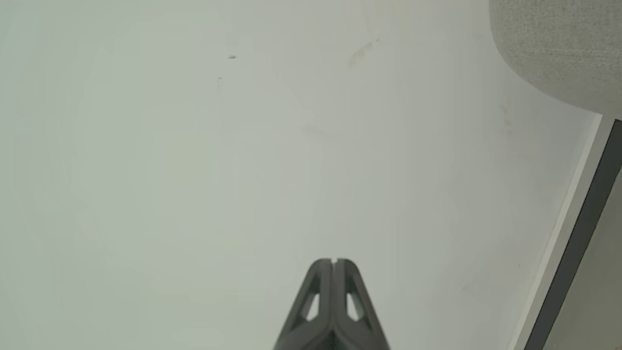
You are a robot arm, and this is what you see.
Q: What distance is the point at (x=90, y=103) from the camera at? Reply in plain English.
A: I'd say 54.2 cm.
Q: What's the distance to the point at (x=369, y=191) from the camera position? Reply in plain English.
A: It's about 58.5 cm away.
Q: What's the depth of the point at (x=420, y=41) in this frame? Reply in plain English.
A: The point at (x=420, y=41) sits about 52.5 cm away.
